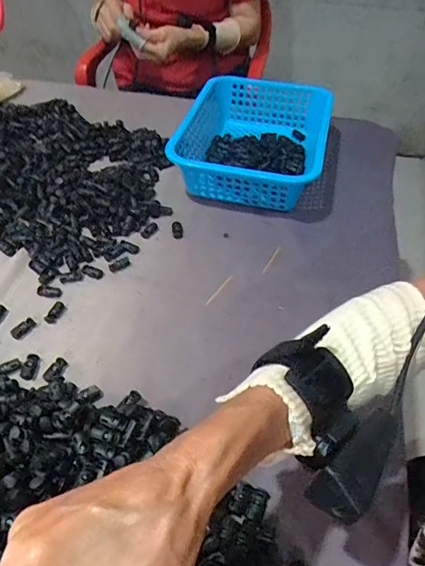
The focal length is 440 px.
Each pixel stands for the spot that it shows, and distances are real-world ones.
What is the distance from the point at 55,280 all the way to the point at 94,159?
27.0cm

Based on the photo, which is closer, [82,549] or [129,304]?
[82,549]

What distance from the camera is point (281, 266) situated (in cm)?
58.0

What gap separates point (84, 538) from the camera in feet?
0.560

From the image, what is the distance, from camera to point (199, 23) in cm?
92.1

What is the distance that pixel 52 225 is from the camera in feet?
2.026

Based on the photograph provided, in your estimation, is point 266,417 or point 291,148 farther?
point 291,148

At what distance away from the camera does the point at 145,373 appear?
47.1 centimetres

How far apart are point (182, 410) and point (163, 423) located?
1.50 inches

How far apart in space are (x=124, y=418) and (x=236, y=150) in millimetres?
505

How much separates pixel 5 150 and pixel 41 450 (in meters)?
0.504

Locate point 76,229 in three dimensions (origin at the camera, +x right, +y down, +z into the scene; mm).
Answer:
(-190, -75, 614)

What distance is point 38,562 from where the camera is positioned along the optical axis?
16.3 cm

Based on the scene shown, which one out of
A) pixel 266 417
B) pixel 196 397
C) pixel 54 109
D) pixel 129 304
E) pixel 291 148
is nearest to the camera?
pixel 266 417

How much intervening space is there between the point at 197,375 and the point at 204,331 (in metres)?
0.058

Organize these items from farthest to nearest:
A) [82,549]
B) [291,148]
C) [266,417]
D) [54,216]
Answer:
[291,148] → [54,216] → [266,417] → [82,549]

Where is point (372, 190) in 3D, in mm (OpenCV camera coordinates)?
(301, -175, 830)

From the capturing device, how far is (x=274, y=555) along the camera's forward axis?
13.86 inches

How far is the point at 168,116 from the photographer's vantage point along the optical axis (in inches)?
35.53

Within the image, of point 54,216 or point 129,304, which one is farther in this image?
point 54,216

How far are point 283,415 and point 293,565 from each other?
193 mm

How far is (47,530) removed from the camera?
172 mm

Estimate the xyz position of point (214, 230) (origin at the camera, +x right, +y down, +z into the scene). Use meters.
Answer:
(0.003, -0.075, 0.629)
